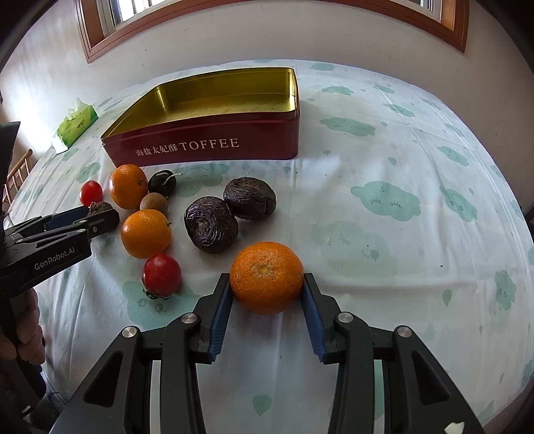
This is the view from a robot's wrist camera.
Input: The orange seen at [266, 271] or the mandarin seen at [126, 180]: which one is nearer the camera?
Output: the orange
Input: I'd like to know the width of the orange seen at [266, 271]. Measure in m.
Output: 0.039 metres
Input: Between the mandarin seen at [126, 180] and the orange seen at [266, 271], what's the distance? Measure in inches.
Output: 5.6 inches
